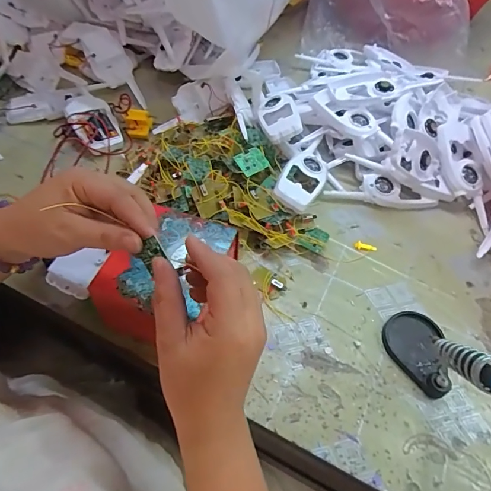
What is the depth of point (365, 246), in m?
0.52
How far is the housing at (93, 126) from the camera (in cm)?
60.5
